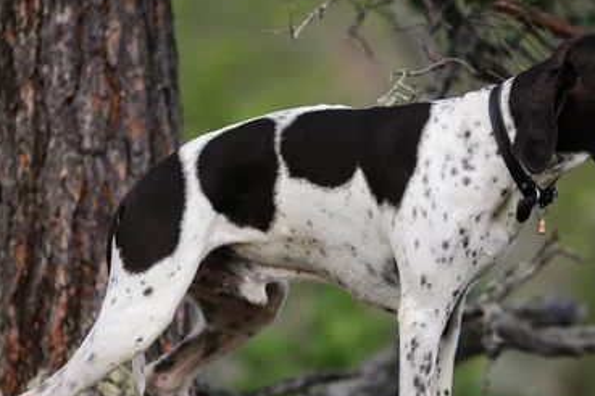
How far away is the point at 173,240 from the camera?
36.5 feet

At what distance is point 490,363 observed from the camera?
16.0 meters

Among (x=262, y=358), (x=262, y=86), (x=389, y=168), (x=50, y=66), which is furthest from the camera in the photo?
(x=262, y=86)

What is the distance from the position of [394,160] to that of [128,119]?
3432 mm

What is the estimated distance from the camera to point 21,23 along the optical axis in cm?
1390

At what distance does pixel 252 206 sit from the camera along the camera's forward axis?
1138 centimetres

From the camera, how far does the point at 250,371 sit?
32484 millimetres

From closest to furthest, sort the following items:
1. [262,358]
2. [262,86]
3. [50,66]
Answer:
1. [50,66]
2. [262,358]
3. [262,86]

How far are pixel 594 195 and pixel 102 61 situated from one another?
2995 centimetres

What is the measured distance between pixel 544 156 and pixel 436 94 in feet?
16.2

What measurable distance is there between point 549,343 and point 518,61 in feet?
14.1

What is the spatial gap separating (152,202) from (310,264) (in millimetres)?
850

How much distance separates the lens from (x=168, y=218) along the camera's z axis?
1120cm

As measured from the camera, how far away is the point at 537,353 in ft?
60.1

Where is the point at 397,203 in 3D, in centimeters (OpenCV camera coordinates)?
(45, 3, 1068)

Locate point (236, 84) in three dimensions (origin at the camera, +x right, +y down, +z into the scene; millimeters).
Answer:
(-1251, -2322, 48771)

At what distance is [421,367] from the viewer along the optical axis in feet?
34.5

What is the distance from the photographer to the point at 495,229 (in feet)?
34.8

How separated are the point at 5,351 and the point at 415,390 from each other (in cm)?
406

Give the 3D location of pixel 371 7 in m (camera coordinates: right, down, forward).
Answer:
(0.43, -1.10, 13.71)

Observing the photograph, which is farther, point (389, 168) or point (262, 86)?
point (262, 86)

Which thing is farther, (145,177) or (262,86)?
(262,86)

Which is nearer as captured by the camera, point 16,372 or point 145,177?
point 145,177
